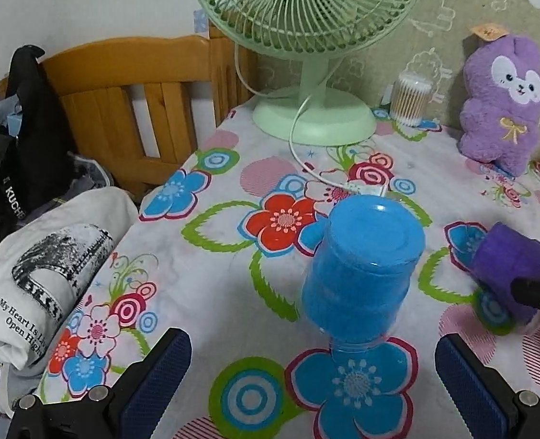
**Question:** From this vantage point, how far off is the point at (176, 217)?
A. 37.4 centimetres
B. 26.7 centimetres
C. 52.4 centimetres
D. 73.5 centimetres
**Answer:** B. 26.7 centimetres

**Question:** So how far is the point at (413, 226) from the point at (238, 104)?
A. 41.9 centimetres
B. 134.1 centimetres
C. 75.0 centimetres
**Answer:** A. 41.9 centimetres

**Question:** Please tell me whether the point at (238, 104) or the point at (312, 78) is farther from the camera.
A. the point at (238, 104)
B. the point at (312, 78)
**Answer:** A. the point at (238, 104)

**Question:** camera to the point at (413, 226) distance pls
A. 14.4 centimetres
B. 30.7 centimetres
C. 6.8 centimetres
D. 3.2 centimetres
**Answer:** A. 14.4 centimetres

**Question:** Which has more distance from the camera: the point at (145, 378) or the point at (174, 133)?
A. the point at (174, 133)
B. the point at (145, 378)
**Answer:** A. the point at (174, 133)

